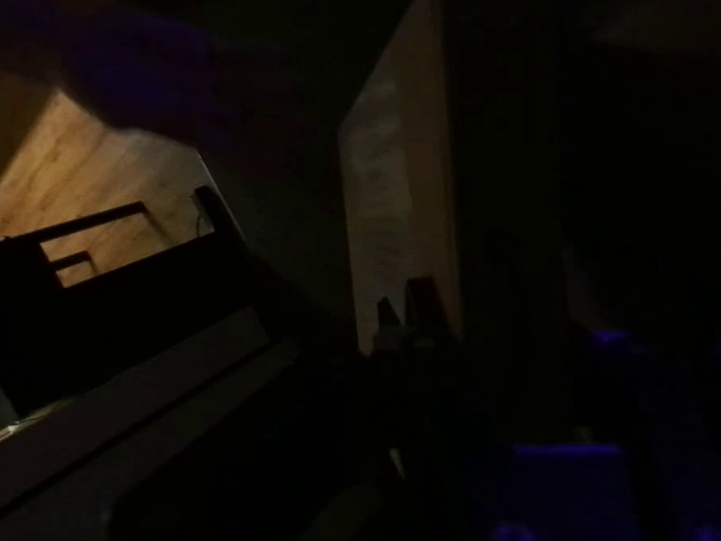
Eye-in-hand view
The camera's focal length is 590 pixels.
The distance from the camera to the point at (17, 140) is 251 cm.
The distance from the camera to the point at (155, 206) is 206 cm.
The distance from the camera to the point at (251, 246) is 186 cm.
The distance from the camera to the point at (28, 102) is 235 cm.
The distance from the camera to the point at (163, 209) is 204 cm.
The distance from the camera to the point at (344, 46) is 129 cm.
